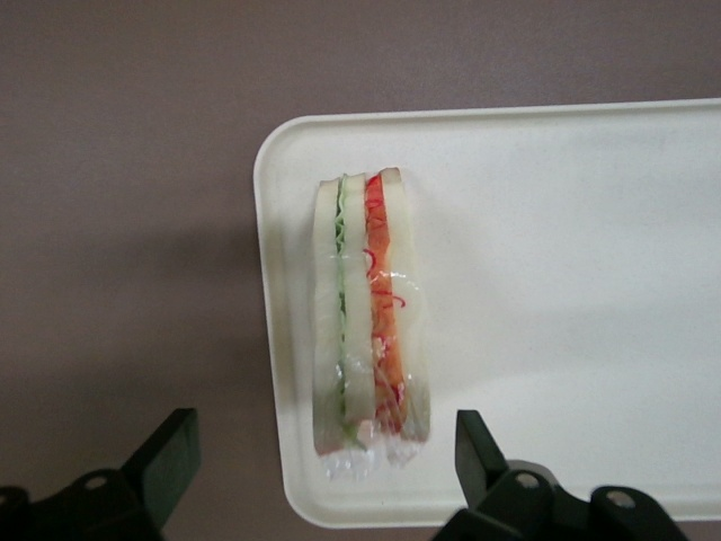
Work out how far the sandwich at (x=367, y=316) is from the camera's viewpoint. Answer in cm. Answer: 19.7 centimetres
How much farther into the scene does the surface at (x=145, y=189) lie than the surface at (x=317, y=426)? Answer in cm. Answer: 8.0 centimetres
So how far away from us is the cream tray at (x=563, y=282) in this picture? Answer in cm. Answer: 26.5 centimetres
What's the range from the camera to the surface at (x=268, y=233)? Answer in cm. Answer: 25.8 centimetres
